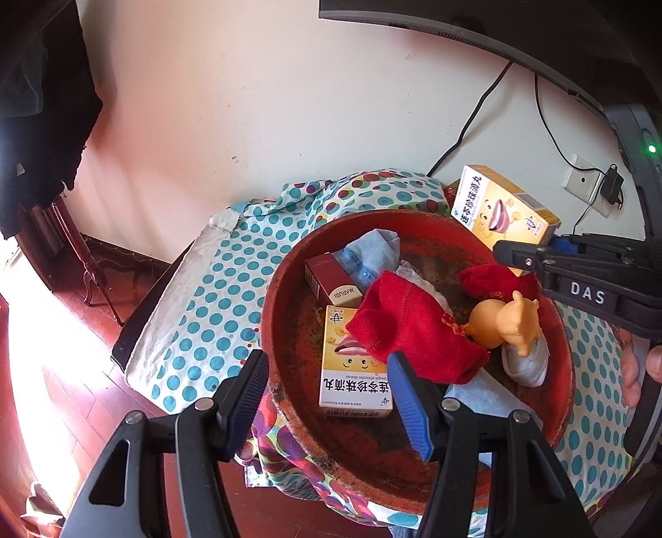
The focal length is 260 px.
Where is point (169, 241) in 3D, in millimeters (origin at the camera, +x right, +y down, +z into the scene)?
(-621, -177, 858)

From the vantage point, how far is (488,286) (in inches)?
8.80

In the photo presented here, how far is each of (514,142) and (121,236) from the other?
1542 millimetres

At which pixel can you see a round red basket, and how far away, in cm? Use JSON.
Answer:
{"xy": [289, 265], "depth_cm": 22.7}

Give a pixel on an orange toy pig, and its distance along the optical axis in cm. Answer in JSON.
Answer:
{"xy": [504, 323], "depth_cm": 17.1}

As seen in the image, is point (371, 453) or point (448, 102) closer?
point (371, 453)

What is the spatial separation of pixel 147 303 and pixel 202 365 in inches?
7.72

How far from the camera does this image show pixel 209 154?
1.759 feet

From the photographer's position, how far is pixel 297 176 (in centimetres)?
52.6

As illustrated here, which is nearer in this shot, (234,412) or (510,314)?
(234,412)

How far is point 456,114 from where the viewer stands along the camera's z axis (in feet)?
1.082

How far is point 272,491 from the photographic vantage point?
0.543 metres

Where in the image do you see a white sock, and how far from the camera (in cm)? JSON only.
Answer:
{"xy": [526, 360], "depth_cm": 17.0}

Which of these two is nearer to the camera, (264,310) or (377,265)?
(264,310)

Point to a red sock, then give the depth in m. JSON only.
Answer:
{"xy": [409, 331], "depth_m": 0.168}

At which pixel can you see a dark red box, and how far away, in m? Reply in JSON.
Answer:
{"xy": [331, 282], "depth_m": 0.227}

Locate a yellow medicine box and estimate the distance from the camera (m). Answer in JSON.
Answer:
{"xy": [352, 372], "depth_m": 0.169}

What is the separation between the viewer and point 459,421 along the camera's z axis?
63 millimetres

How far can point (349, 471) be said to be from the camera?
11.9cm

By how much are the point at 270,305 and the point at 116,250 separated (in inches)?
57.54

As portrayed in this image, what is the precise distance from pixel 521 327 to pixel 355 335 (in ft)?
0.452

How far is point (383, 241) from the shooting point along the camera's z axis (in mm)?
240

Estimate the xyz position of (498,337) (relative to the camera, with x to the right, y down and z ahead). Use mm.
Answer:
(151, 44, 184)
